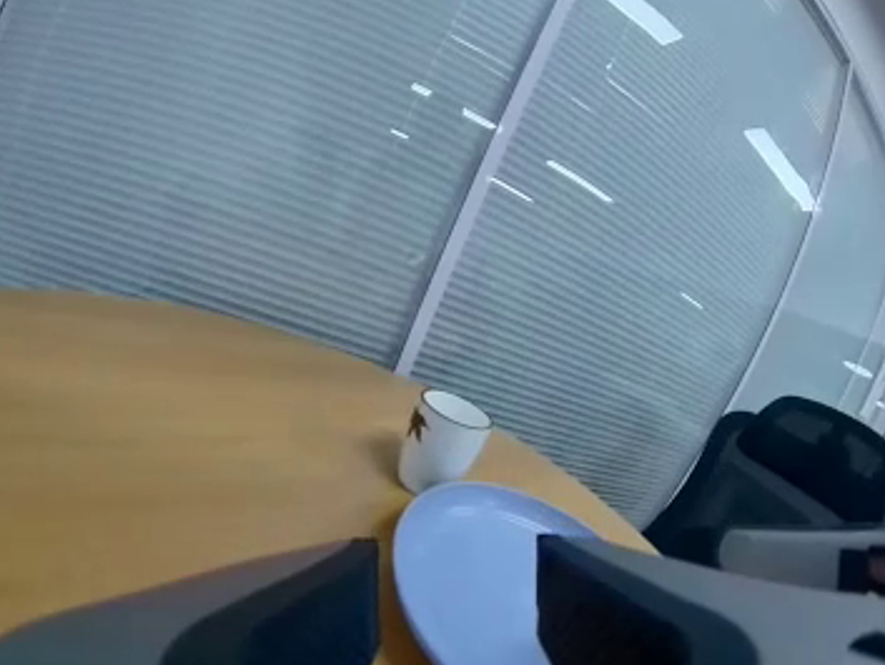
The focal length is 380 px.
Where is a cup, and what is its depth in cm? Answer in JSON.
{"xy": [447, 430], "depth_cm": 33.9}
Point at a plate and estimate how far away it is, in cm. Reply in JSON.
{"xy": [465, 543], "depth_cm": 30.5}
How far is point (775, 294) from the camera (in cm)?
97.3
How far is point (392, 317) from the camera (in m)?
0.71
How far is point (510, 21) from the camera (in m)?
0.55
